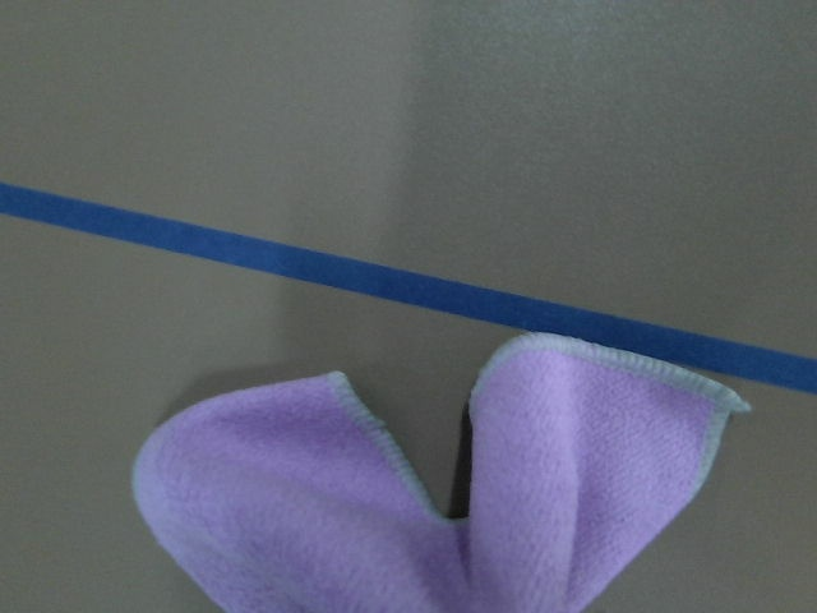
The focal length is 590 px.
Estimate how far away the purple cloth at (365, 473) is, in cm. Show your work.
True size ~ 16.3 cm
Edges: (134, 473), (706, 473)
Size in the image = 706 - 134 = 572 px
Depth = focal length * true size / size in the image = 590 * 16.3 / 572 = 16.8 cm
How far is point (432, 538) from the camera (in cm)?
17.2
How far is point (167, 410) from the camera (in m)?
0.194
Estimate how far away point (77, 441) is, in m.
0.199
